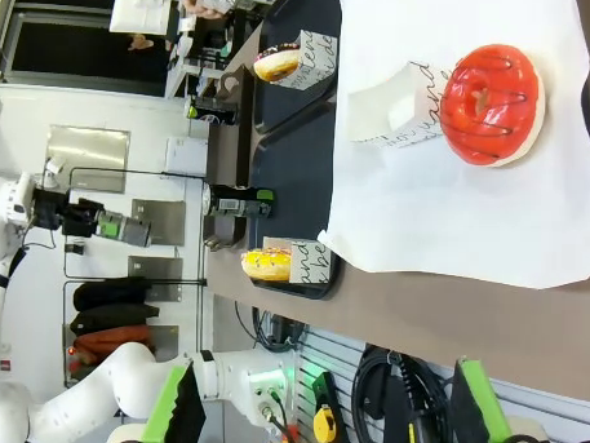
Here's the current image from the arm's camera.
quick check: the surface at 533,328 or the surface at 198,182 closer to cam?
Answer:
surface at 533,328
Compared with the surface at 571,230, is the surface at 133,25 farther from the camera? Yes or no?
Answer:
Yes.
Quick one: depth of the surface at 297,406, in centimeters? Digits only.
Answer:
98.0
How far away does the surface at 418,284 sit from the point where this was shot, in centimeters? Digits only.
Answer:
43.0
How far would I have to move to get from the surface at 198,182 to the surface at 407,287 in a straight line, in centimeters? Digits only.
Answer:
421.9
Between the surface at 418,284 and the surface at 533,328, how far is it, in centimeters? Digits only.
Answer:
14.0
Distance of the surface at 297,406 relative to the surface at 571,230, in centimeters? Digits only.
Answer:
84.7
